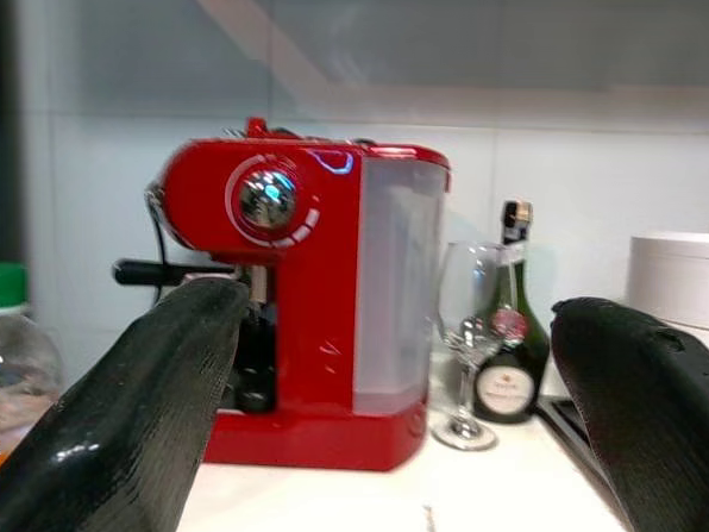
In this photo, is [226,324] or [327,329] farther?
[327,329]

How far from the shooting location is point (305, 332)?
39.5 centimetres

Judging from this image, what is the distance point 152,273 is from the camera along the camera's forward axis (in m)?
0.481

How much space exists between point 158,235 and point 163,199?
0.099 meters

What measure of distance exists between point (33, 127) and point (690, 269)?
0.737 metres

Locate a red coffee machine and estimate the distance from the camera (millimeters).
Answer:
(305, 304), 393 millimeters

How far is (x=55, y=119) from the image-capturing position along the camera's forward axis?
23.90 inches

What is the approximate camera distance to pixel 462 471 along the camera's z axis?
0.402 m

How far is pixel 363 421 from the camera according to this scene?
39.7cm

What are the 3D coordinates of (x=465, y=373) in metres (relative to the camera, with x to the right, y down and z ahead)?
(0.112, 0.108, 0.480)

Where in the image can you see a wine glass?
(468, 329)

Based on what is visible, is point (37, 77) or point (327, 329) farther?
point (37, 77)

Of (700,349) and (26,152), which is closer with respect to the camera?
(700,349)

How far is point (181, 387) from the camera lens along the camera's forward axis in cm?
6.8

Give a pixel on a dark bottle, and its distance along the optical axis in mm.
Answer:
[508, 342], 492 mm

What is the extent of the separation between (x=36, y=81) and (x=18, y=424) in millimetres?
538

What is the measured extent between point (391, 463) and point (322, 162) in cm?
25.3

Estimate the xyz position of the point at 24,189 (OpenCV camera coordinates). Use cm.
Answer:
(-42.2, -9.7, 61.4)

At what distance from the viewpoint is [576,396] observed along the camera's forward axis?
94 mm

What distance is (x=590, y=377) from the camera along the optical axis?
0.282 feet
